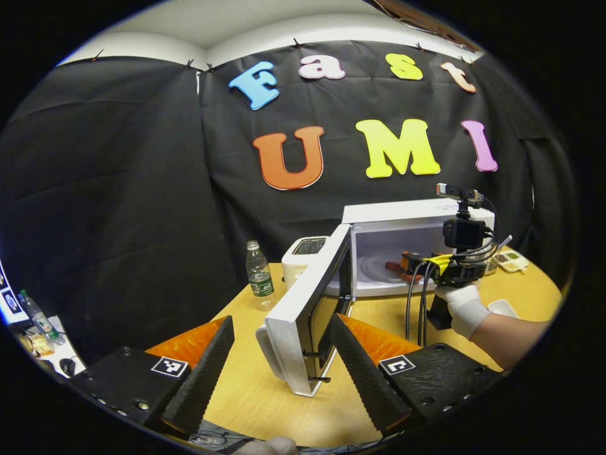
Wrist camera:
**For this image, determine the depth of the white microwave at (389, 218).
A: 42.3 centimeters
B: 159.1 centimeters
C: 82.0 centimeters**
A

**Let me know the depth of the white toaster at (303, 251).
A: 27.4 centimeters
B: 53.4 centimeters**
B

**Is the spot at pixel (188, 196) nearer to the point the photo was taken from than the spot at pixel (261, 234)?
A: No
B: Yes**
B

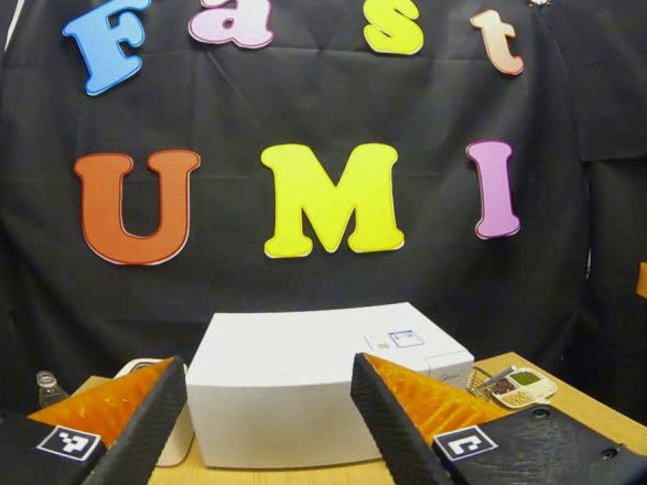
**For this image, determine the depth of the white microwave oven at (303, 398).
A: 16.6 centimeters
B: 62.8 centimeters
C: 40.3 centimeters
D: 25.9 centimeters**
C

**Let me know the depth of the spot at pixel (248, 88).
A: 74.7 centimeters
B: 44.2 centimeters**
A

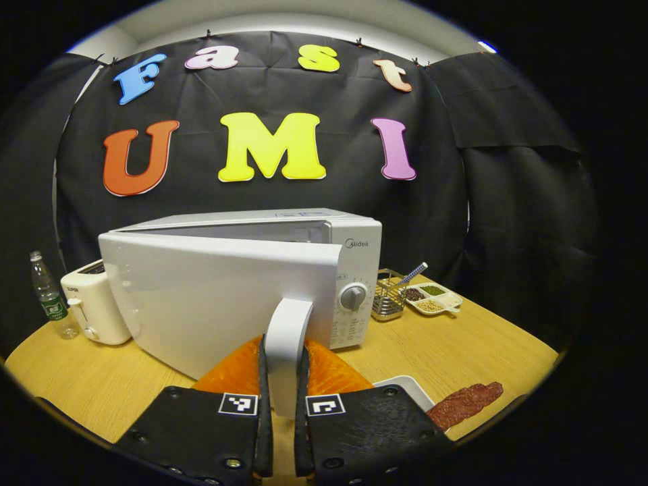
**For this image, determine the depth of the spot at pixel (385, 324).
A: 60.4 centimeters
B: 124.2 centimeters
C: 86.6 centimeters
D: 42.1 centimeters**
D

**Let me know the depth of the white microwave at (331, 233).
A: 225.6 centimeters
B: 26.0 centimeters
C: 109.7 centimeters
D: 53.4 centimeters**
B

